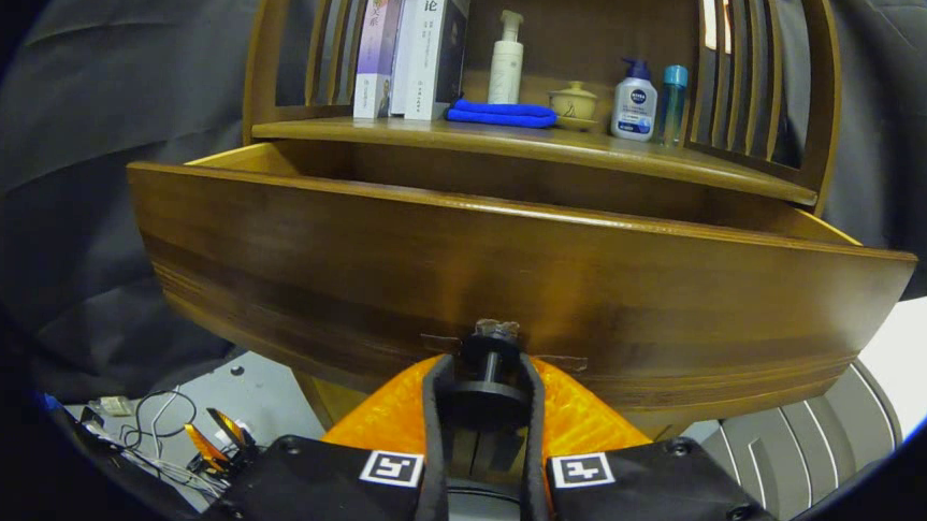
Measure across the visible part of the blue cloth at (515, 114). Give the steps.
True size: about 13.2 cm
Opposite edges: (449, 109), (555, 118)
Size in pixels = sqrt((555 - 449)^2 + (118 - 109)^2) = 106 px
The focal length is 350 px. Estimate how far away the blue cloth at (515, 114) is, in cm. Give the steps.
Distance from the camera = focal length * true size / size in pixels = 350 * 13.2 / 106 = 43.6 cm
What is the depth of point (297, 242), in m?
0.141
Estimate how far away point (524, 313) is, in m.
0.140
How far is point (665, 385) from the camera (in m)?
0.146
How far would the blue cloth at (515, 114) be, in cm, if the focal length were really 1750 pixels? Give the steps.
Distance from the camera = focal length * true size / size in pixels = 1750 * 13.2 / 106 = 217.9 cm
